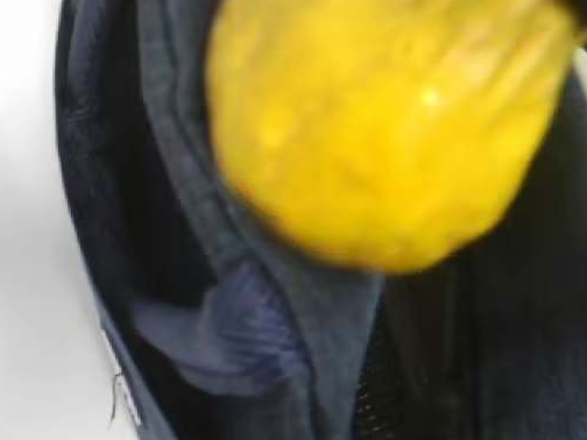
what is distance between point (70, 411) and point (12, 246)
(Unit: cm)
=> roughly 8.7 cm
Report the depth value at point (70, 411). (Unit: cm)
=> roughly 28.8 cm
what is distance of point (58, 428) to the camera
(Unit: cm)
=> roughly 28.7 cm
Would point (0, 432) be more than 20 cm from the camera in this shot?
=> yes
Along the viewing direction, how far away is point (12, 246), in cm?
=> roughly 29.1 cm
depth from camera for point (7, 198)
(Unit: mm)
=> roughly 293 mm
